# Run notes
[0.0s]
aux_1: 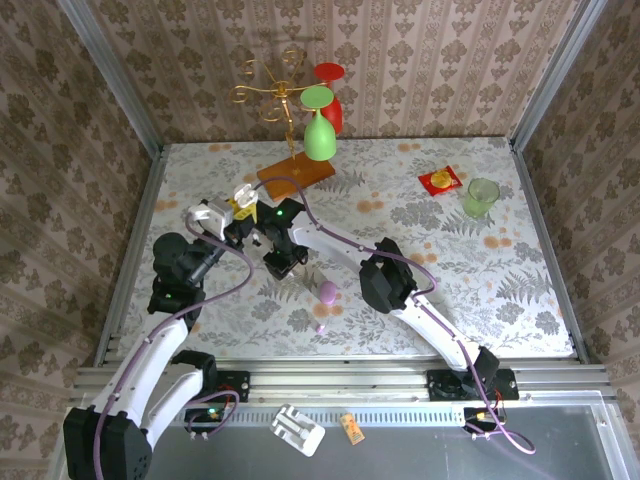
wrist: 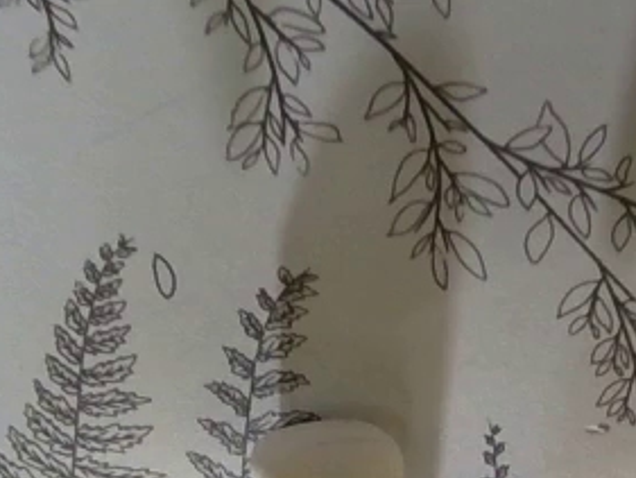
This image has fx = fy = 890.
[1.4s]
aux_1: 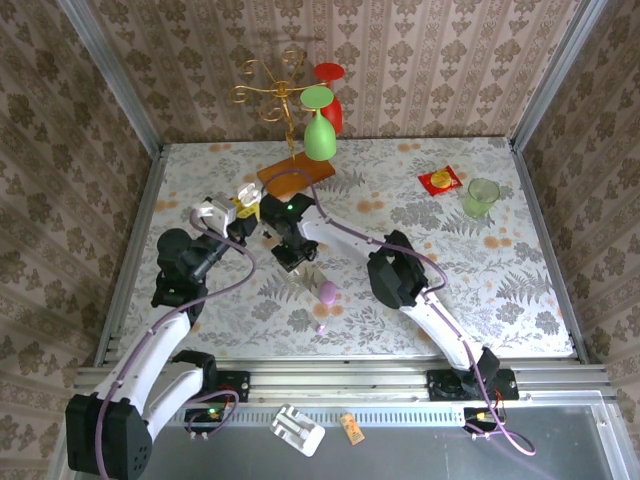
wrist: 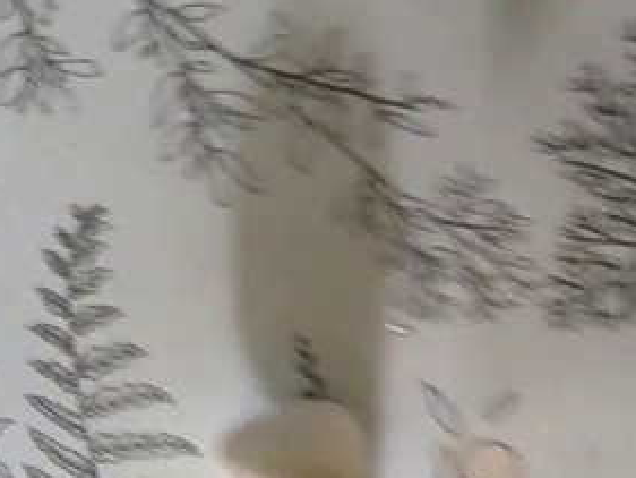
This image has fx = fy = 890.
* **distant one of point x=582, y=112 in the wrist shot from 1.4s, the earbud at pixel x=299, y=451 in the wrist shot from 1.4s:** earbud at pixel x=299, y=451 in the wrist shot from 1.4s
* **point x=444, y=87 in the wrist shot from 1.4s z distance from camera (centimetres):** 9.1
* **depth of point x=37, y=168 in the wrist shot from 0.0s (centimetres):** 9.5
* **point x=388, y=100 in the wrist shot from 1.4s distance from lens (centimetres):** 9.3
